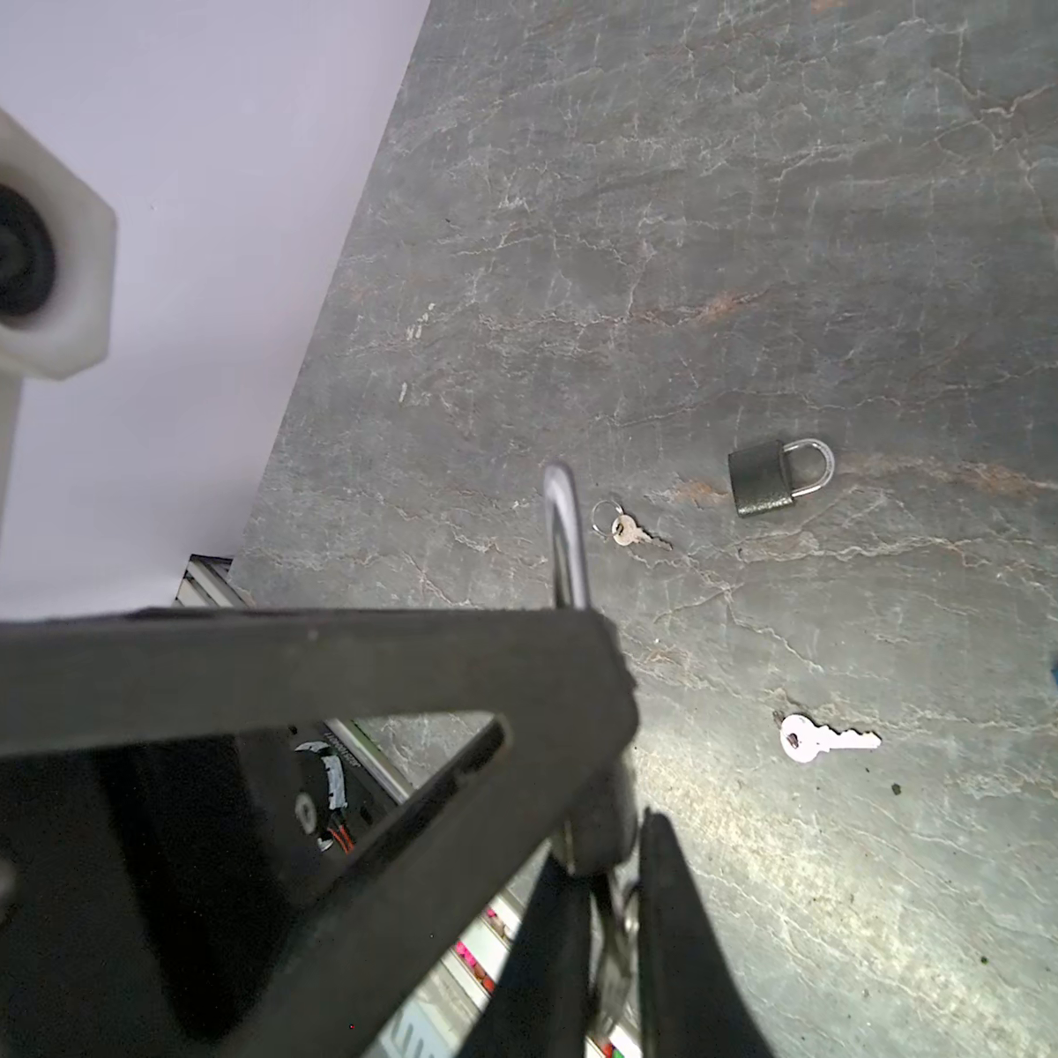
Operator: Estimate, in the real 3D scene, the distance from the grey padlock seen at (763, 490) to the key seen at (804, 736).
A) 110 millimeters
B) 74 millimeters
Robot: A) 110 millimeters
Operator: Jaw opening for the grey padlock seen at (763, 490)?
A) 16 millimeters
B) 60 millimeters
C) 31 millimeters
D) 115 millimeters
Robot: C) 31 millimeters
Operator: The length of the grey padlock seen at (763, 490) is what?
A) 105 millimeters
B) 51 millimeters
Robot: B) 51 millimeters
